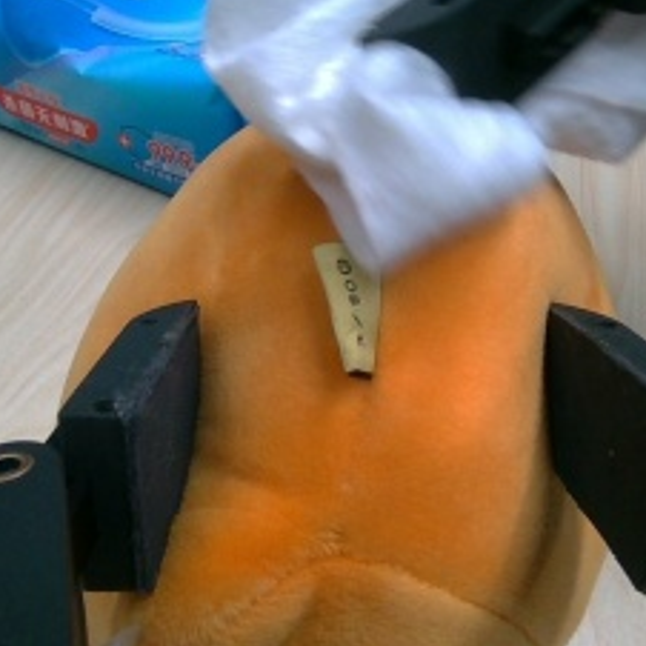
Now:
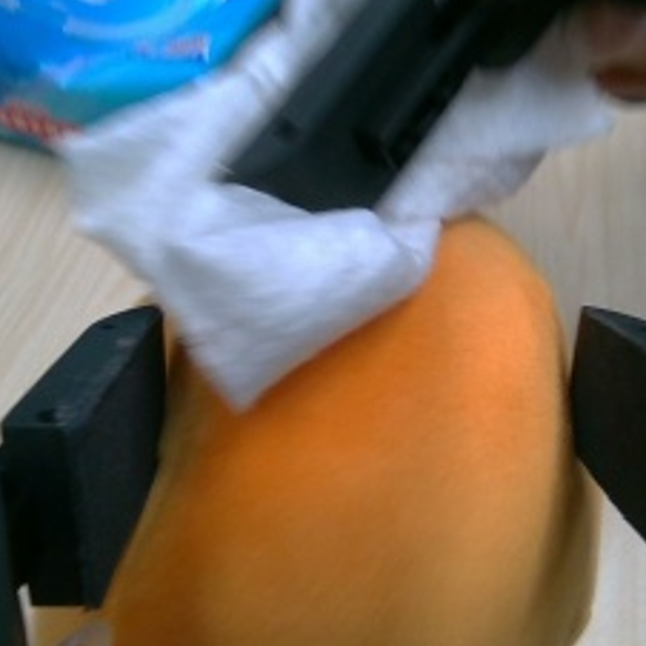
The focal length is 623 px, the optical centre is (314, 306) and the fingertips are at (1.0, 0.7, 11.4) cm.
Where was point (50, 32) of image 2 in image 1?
[76, 16]
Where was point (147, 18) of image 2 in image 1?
[179, 18]
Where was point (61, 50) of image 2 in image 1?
[85, 35]
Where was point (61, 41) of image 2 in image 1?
[87, 27]
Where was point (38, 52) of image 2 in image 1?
[60, 35]
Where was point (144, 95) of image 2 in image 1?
[168, 93]
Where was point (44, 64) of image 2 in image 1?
[65, 47]
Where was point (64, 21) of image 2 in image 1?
[93, 8]
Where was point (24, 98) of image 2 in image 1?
[36, 82]
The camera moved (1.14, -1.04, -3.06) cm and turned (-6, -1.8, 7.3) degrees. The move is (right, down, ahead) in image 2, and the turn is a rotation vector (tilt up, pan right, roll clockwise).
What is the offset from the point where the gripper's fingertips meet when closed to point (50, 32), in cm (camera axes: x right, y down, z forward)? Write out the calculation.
Match in image 1: (76, 16)
Lens distortion: small
With the camera's turn undone = (76, 16) rotated by (6, 1.8, -7.3) degrees = (46, -30)
Disparity in y = -30 − 32 = -62 px
Pixels from centre = -30 − 306 = -336 px
Depth = (focal length × move down − pixels from centre × move ahead) ÷ disparity = (623 × (-1.04) − (-336) × (-3.06)) ÷ (-62) = (-647.92 − 1028.16) ÷ (-62) = -1676.08 ÷ (-62) = 27.0 cm
Right of the camera = (x − centre x) × depth ÷ focal length = (50 − 314) × 27.0 ÷ 623 = -11.4 cm
Down from the camera = (y − centre y) × depth ÷ focal length = (32 − 306) × 27.0 ÷ 623 = -11.9 cm
Offset = (right, down, depth) − fingertips = (-11.4, -11.9, 27.0) − (1.0, 0.7, 11.4) = (-12.4, -12.6, 15.6) cm
Between the fingers? no
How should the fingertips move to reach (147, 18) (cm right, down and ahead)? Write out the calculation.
Match in image 1: (179, 18)
Lens distortion: small
With the camera's turn undone = (179, 18) rotated by (6, 1.8, -7.3) degrees = (151, -43)
Disparity in y = -43 − 18 = -61 px
Pixels from centre = -43 − 306 = -349 px
Depth = (focal length × move down − pixels from centre × move ahead) ÷ disparity = (623 × (-1.04) − (-349) × (-3.06)) ÷ (-61) = (-647.92 − 1067.94) ÷ (-61) = -1715.86 ÷ (-61) = 28.1 cm
Right of the camera ≈ -7.6 cm
Down from the camera ≈ -13.2 cm
Offset = (right, down, depth) − fingertips = (-7.6, -13.2, 28.1) − (1.0, 0.7, 11.4) = (-8.6, -13.9, 16.7) cm
Between the fingers? no
